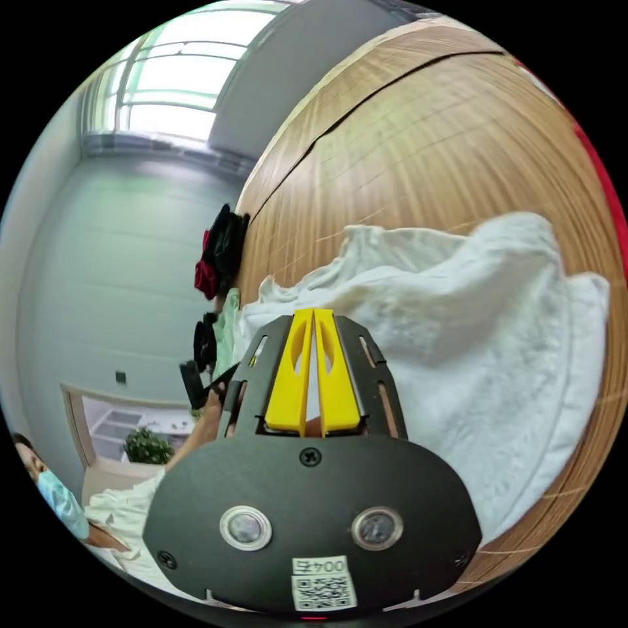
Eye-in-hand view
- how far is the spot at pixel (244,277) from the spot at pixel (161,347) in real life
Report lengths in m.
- 1.897 m
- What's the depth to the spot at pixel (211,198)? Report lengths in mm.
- 2181 mm
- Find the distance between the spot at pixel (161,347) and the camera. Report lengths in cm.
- 178.8 cm
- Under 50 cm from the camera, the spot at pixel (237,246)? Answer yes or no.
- no
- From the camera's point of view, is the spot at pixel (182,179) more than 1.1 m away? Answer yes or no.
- yes
